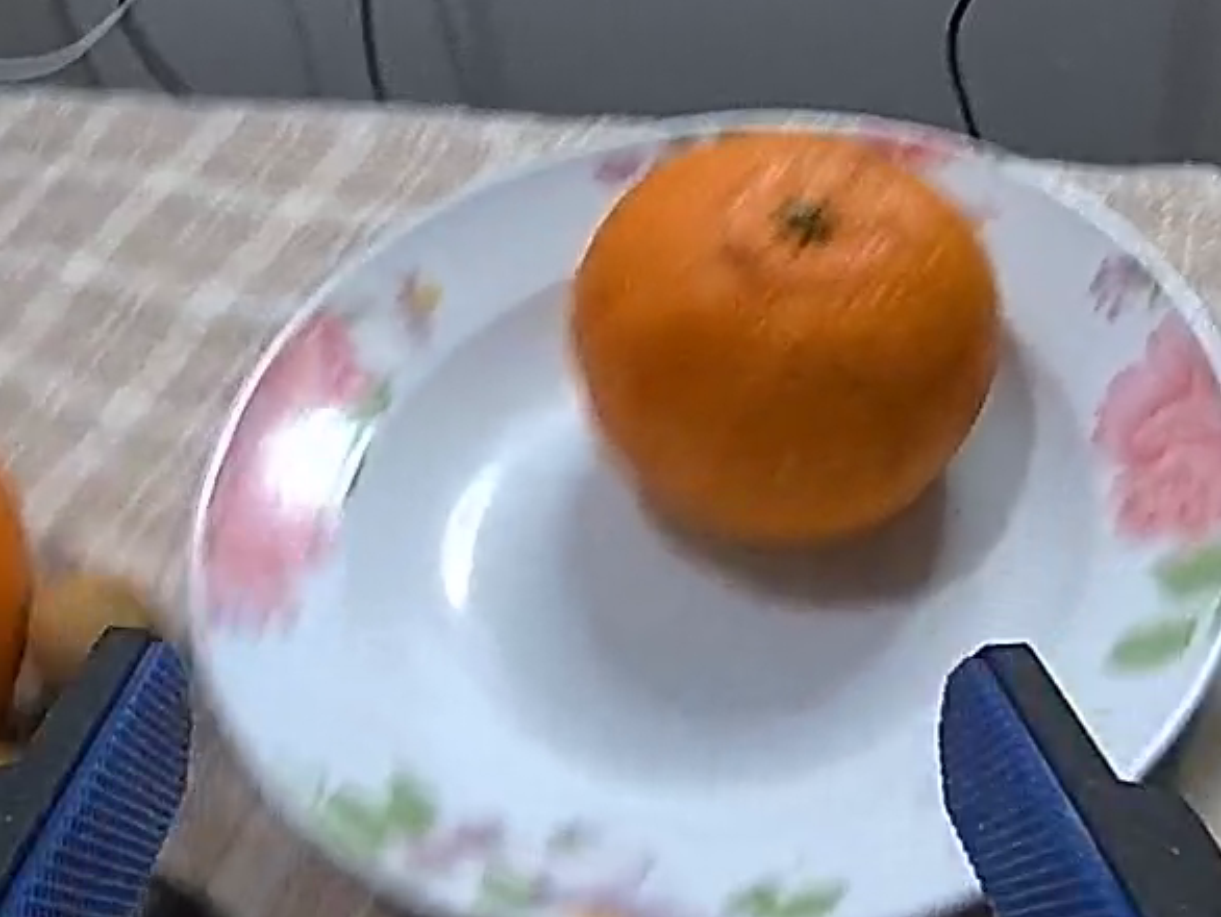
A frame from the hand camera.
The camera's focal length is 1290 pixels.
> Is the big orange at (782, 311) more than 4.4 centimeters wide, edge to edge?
Yes.
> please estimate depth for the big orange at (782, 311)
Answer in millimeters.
192 millimeters.
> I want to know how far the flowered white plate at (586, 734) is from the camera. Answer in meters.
0.203 meters.
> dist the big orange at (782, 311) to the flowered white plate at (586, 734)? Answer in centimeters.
7.6 centimeters.
